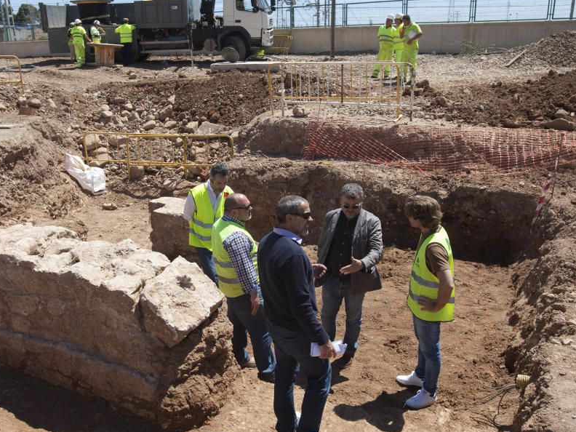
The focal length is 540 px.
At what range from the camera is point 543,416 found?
11.9 feet

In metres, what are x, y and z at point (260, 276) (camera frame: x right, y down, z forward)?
(-0.19, 0.41, 3.72)

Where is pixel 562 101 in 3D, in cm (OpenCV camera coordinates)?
(528, -221, 1073)

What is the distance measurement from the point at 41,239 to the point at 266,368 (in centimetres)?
256

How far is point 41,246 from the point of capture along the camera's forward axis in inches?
203

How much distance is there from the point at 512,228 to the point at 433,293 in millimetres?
4278

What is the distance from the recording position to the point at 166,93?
15950 millimetres

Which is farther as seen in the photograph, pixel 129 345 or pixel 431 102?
pixel 431 102

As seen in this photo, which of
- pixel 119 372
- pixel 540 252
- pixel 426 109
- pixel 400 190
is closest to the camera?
pixel 119 372

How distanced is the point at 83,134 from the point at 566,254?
11.3 metres

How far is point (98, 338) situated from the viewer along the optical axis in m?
4.57

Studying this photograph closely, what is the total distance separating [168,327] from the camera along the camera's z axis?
415cm

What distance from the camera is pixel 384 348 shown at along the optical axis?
5742 millimetres

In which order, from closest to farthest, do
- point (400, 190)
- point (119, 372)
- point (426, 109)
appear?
point (119, 372) → point (400, 190) → point (426, 109)

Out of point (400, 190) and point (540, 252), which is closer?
point (540, 252)

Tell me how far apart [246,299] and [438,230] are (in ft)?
5.43

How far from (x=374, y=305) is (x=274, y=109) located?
7.01 metres

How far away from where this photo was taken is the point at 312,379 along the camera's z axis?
3.78 metres

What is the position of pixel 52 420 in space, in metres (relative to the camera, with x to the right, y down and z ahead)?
(-2.00, 1.73, 4.46)

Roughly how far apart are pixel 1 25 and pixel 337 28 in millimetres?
26602

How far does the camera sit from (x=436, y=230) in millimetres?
4277

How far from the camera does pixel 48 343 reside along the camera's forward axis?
15.9 feet

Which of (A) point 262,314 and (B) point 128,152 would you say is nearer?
(A) point 262,314
